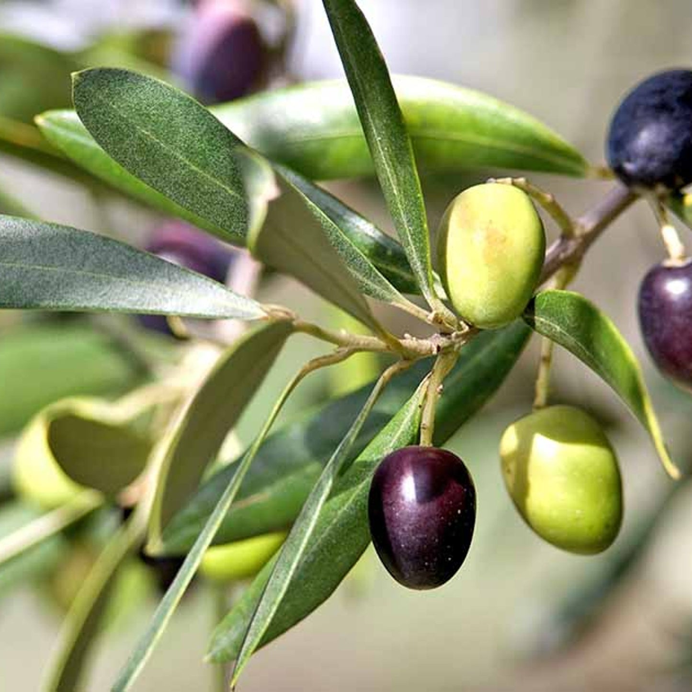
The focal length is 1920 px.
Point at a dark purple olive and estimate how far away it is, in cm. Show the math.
Pixel: (421, 515)
Endpoints: (421, 447), (423, 588)
Apparent size = sqrt((423 - 421)^2 + (588 - 447)^2) = 141 px
True size: about 1.9 cm
Distance = focal length * true size / apparent size = 1920 * 1.9 / 141 = 25.9 cm
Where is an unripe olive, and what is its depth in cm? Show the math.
Pixel: (563, 479)
Endpoints: (533, 414), (599, 550)
Apparent size = sqrt((599 - 533)^2 + (550 - 414)^2) = 151 px
True size: about 2.3 cm
Distance = focal length * true size / apparent size = 1920 * 2.3 / 151 = 29.2 cm
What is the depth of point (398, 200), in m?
0.282
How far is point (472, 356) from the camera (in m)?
0.317
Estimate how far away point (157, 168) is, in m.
0.274
